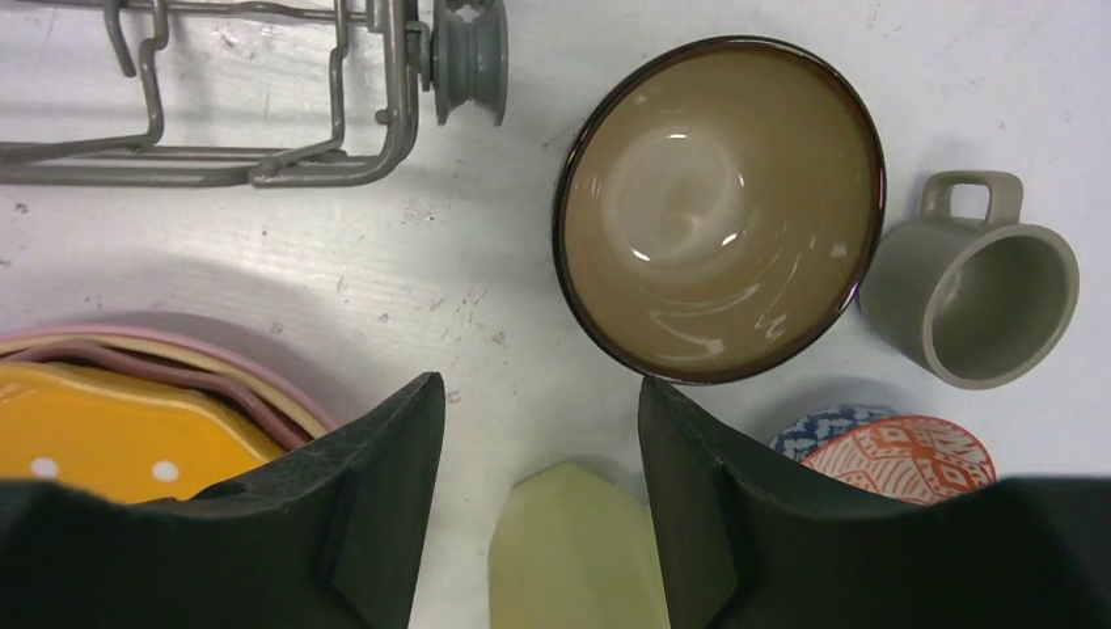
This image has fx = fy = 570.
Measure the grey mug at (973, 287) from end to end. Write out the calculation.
True size: about 6.2 cm
Opposite edges: (917, 362), (1021, 223)
Apparent size = sqrt((1021 - 917)^2 + (362 - 223)^2) = 174 px
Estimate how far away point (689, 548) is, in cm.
9.7
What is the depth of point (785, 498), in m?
0.069
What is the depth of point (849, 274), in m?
0.196
